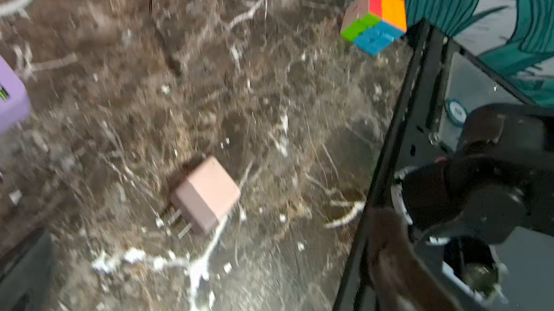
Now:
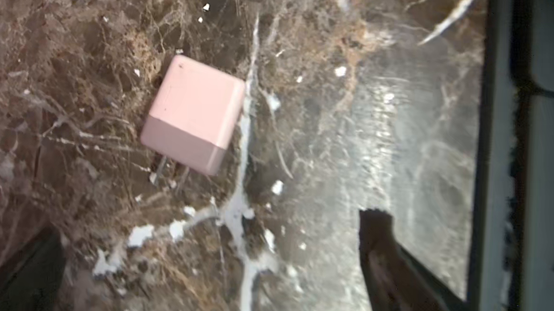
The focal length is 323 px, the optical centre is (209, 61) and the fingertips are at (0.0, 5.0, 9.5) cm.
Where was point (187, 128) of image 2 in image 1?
[205, 199]
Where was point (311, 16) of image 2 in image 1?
[277, 179]
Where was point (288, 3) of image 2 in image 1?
[268, 165]
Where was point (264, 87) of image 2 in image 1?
[241, 203]
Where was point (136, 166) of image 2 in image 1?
[151, 208]
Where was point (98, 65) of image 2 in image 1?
[155, 135]
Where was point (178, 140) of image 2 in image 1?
[197, 204]
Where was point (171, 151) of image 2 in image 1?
[191, 207]
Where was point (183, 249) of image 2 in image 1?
[157, 279]
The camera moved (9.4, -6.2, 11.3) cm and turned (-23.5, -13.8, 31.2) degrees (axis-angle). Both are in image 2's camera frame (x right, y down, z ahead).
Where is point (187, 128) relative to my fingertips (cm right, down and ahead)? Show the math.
Match in image 1: (205, 199)
Lens distortion: small
Corrected for the turn = (205, 199) rotated by (23.5, 13.8, -31.2) degrees = (315, 30)
Disparity in x = 315 - 187 = 128 px
Pixels from centre = 315 - 209 = 106 px
Depth = (focal length × move right - pixels from centre × move ahead) / disparity = (323 × 9.4 - 106 × 11.3) / 128 = (3036.2 - 1197.8) / 128 = 1838.4 / 128 = 14.4 cm
Right of the camera ≈ -1.0 cm
Down from the camera ≈ 2.8 cm
Offset = (right, down, depth) - fingertips = (-1.0, 2.8, 14.4) - (0.0, 5.0, 9.5) = (-1.0, -2.2, 4.9) cm
Would the fingertips close on that exact spot? no
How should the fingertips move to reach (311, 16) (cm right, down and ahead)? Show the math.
Match in image 1: (277, 179)
Lens distortion: small, but non-square pixels can throw off triangulation
Estimated depth ≈ 18.4 cm
Right of the camera ≈ 5.8 cm
Down from the camera ≈ -2.4 cm
Offset = (right, down, depth) - fingertips = (5.8, -2.4, 18.4) - (0.0, 5.0, 9.5) = (5.8, -7.4, 8.9) cm
Would the fingertips close on that exact spot? no
